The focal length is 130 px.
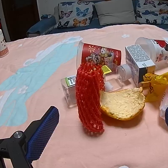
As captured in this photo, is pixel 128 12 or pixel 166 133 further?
pixel 128 12

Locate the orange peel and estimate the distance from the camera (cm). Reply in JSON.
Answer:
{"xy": [121, 103], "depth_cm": 25.1}

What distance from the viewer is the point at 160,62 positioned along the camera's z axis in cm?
31.9

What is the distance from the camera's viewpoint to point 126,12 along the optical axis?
1.742 m

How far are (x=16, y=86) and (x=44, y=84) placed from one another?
0.344 ft

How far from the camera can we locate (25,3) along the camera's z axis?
2.059 metres

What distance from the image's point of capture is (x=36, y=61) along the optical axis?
497mm

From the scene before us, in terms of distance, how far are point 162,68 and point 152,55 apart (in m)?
0.072

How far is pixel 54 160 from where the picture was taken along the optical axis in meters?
0.200

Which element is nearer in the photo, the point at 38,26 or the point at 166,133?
the point at 166,133

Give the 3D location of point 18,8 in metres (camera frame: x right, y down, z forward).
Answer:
(-1.452, -1.465, 2.123)

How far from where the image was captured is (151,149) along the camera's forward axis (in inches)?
7.16

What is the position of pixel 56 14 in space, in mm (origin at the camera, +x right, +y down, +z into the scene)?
(-505, -1138, 1949)

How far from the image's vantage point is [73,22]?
5.889 ft

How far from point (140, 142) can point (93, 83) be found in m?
0.134

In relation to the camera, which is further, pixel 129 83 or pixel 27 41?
pixel 27 41

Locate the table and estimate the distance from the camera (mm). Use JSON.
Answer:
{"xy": [77, 155], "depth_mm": 204}

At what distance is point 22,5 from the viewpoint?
2.090 metres

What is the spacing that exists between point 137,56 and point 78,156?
0.831ft
